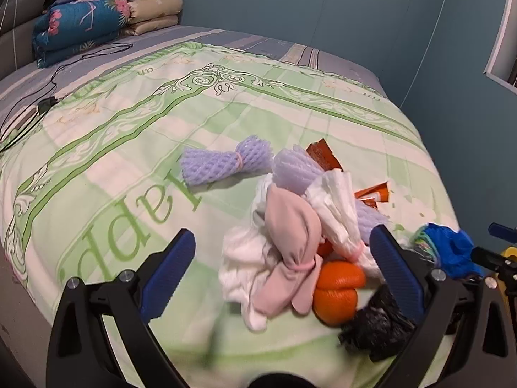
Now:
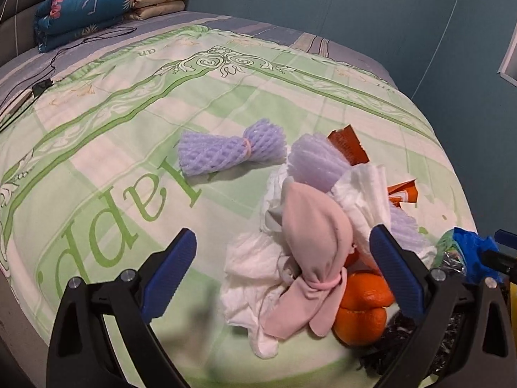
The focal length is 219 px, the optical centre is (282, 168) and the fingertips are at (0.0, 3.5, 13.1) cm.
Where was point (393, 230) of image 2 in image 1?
[362, 224]
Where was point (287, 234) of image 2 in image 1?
[269, 227]
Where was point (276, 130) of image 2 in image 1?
[264, 145]
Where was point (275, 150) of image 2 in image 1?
[263, 161]
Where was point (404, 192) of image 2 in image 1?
[376, 193]
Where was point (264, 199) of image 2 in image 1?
[253, 202]
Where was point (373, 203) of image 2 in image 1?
[339, 201]
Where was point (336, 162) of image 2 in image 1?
[310, 170]
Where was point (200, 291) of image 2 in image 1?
[203, 277]
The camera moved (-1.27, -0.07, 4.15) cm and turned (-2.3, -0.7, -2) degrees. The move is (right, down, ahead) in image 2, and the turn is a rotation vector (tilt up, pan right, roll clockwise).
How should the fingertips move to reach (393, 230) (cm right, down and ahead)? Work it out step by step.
In image 1: (362, 224)
Lens distortion: too large to triangulate
Estimated depth ~ 16.0 cm
Right of the camera ~ 9.3 cm
Down from the camera ~ 5.1 cm
From the fingertips = (right, down, depth) - fingertips = (9.3, 5.1, 16.0) - (0.0, 3.5, 13.1) = (9.3, 1.6, 2.9) cm
Between the fingers? no
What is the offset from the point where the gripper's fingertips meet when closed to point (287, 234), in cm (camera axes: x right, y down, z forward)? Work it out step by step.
In image 1: (269, 227)
Lens distortion: small
Corrected for the turn = (269, 227) rotated by (2.3, 0.7, 2) degrees = (270, 217)
Disparity in x = 270 - 287 = -17 px
Pixels from centre = 270 - 282 = -12 px
Depth = (focal length * move right - pixels from centre * move ahead) / disparity = (219 * (-1.27) - (-12) * 4.15) / (-17) = (-278.13 - (-49.8)) / (-17) = -228.33 / (-17) = 13.4 cm
Right of the camera ~ 0.3 cm
Down from the camera ~ 4.2 cm
From the fingertips = (right, down, depth) - fingertips = (0.3, 4.2, 13.4) - (0.0, 3.5, 13.1) = (0.3, 0.7, 0.3) cm
Between the fingers? yes
